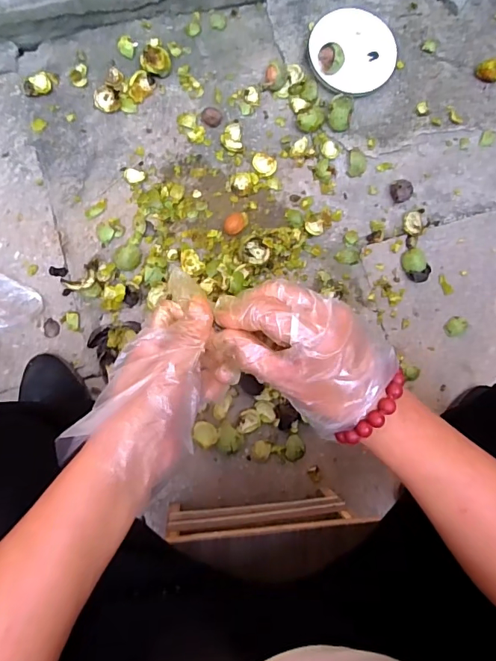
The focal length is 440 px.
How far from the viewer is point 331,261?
0.813 metres

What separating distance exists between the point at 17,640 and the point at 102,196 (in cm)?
67.6

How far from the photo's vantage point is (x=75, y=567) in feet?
0.921

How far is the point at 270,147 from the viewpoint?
82.7 centimetres

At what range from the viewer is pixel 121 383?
31.6 centimetres

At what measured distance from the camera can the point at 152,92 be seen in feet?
2.635

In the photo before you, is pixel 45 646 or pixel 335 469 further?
pixel 335 469

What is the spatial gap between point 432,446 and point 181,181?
25.87 inches

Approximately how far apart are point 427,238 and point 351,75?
1.155 feet

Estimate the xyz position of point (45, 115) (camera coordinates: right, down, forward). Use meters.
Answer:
(-0.360, -0.385, 0.780)

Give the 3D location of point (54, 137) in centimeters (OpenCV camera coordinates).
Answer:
(-34.5, -34.5, 78.2)

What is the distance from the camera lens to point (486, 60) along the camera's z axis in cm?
84.8

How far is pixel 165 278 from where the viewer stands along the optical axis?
0.767m

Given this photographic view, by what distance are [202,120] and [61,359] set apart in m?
0.493

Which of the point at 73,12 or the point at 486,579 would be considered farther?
the point at 73,12

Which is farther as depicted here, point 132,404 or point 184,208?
point 184,208

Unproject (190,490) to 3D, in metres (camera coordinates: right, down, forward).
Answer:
(-0.094, 0.261, 0.756)

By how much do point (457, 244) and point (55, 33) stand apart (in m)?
0.844

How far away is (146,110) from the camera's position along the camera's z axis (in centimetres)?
80.6

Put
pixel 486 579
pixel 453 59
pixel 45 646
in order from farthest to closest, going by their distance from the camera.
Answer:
pixel 453 59, pixel 486 579, pixel 45 646

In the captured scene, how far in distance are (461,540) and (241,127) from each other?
0.746 metres

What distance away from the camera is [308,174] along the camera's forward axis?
32.68 inches

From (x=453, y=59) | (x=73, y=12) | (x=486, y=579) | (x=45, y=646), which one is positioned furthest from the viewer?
(x=453, y=59)
